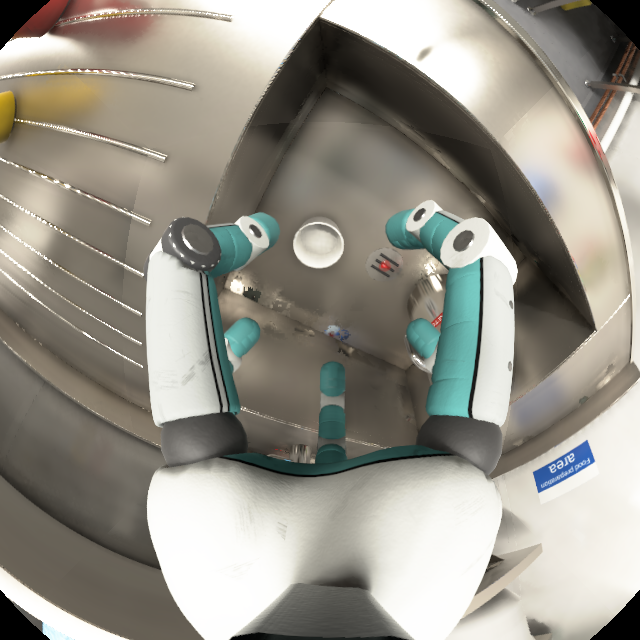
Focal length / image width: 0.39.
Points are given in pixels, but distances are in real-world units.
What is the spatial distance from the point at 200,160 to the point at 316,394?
0.397m

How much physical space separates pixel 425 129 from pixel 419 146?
0.120m

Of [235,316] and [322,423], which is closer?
[322,423]

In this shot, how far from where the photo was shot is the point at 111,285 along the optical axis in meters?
0.208

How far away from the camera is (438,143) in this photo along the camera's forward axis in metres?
0.225

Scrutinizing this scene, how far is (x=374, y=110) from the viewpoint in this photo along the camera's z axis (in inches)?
10.23

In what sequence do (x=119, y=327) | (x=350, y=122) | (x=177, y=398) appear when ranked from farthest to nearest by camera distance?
(x=350, y=122) > (x=119, y=327) > (x=177, y=398)

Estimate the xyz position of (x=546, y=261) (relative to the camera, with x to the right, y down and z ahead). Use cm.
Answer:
(34.2, -8.8, 26.5)

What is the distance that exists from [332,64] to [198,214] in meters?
0.195

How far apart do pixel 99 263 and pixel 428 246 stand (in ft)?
0.964

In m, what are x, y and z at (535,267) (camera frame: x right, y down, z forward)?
(0.437, -0.106, 0.372)

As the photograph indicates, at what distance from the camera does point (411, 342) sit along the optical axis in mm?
147

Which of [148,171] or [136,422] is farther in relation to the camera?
[136,422]

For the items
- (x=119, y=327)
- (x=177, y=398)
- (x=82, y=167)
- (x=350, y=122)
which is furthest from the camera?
(x=350, y=122)

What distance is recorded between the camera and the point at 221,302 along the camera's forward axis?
1.529ft

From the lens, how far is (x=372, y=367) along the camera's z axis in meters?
0.577

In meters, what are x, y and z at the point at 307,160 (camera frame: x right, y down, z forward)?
(-0.019, -0.245, 0.334)

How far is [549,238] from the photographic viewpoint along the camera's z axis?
181 millimetres

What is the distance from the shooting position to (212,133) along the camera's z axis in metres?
0.125

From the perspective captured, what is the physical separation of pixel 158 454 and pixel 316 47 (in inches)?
24.57

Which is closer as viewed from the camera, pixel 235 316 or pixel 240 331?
pixel 240 331

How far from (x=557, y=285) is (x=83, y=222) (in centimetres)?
67.4

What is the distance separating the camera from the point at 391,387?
564mm
